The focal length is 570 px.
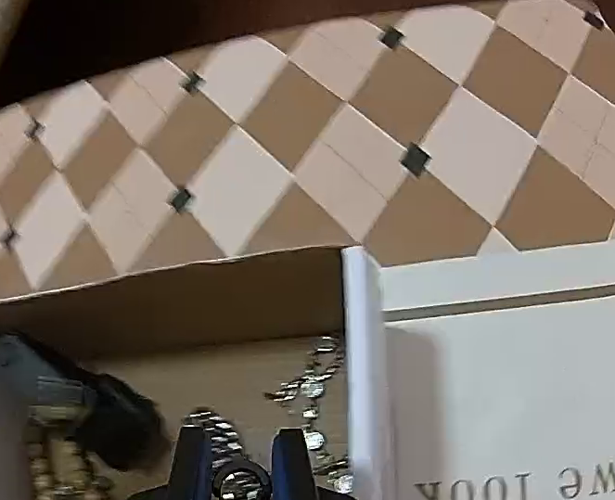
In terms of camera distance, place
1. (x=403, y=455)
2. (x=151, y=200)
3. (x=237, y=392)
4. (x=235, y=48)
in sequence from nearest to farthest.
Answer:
(x=403, y=455) < (x=237, y=392) < (x=151, y=200) < (x=235, y=48)

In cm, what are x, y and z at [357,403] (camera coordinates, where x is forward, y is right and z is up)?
(15.3, 1.4, -4.2)

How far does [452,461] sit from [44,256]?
243mm

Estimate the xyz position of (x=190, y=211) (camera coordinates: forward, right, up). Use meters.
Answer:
(0.290, -0.060, 0.020)

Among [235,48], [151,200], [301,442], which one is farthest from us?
[235,48]

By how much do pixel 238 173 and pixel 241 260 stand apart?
11.7 cm

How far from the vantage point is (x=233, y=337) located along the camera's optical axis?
9.42 inches

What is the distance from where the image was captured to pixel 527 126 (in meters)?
0.261

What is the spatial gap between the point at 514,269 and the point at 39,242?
258 mm

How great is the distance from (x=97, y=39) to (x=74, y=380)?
3.760 ft

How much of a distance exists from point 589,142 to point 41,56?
50.39 inches

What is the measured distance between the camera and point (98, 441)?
0.210 metres

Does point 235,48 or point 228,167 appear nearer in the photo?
point 228,167

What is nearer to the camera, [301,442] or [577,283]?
[301,442]

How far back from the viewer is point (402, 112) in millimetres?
283

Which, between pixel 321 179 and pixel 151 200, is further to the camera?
pixel 151 200

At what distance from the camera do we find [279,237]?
0.269 metres

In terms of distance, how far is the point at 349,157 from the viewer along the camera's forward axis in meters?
0.279

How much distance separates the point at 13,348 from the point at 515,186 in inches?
9.05

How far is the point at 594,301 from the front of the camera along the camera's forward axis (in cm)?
21.7

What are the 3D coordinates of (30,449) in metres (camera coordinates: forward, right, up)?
(0.242, -0.133, -0.096)

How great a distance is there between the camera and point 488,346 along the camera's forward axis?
22.1 cm

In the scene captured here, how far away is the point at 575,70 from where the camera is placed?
26.9 centimetres
